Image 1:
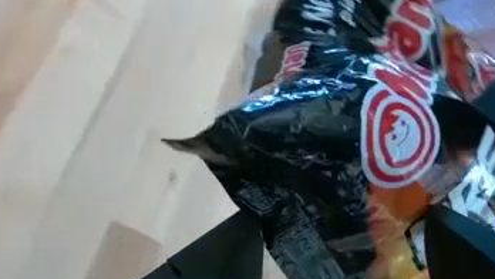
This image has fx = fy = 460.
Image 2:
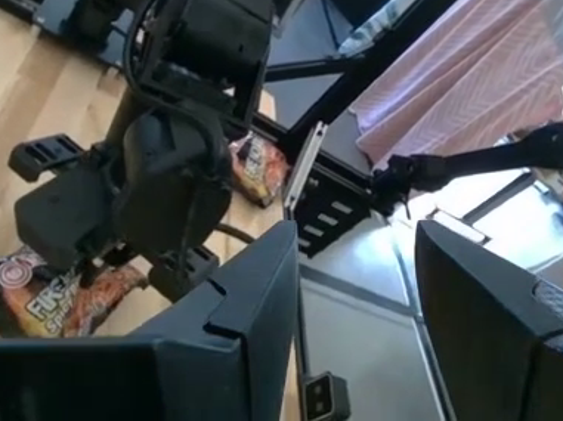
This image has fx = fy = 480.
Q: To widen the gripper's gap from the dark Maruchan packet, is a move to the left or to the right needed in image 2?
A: Right
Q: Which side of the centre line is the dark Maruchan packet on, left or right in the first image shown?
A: Right
